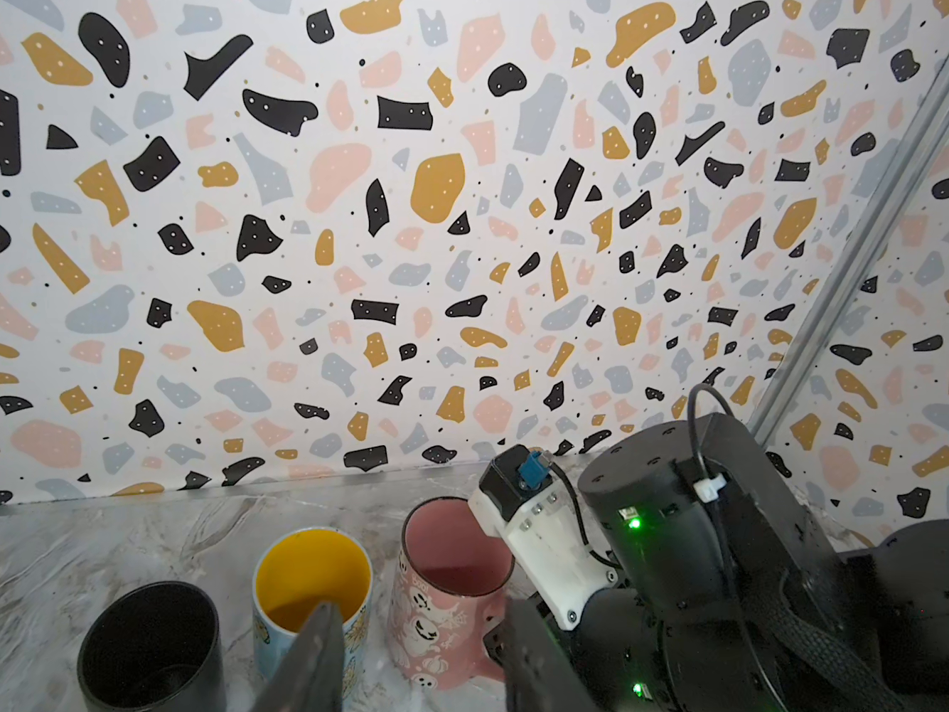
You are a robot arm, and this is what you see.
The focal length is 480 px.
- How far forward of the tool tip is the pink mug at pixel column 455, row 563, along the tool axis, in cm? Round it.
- About 24 cm, forward only.
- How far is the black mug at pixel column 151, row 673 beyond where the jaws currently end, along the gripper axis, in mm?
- 172 mm in the pointing direction.
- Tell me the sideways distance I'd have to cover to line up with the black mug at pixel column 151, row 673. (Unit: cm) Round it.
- About 21 cm left, I think.
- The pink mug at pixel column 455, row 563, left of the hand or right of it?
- Right, I think.
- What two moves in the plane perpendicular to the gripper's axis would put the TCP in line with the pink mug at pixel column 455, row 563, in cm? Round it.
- It's 3 cm right and 25 cm down.
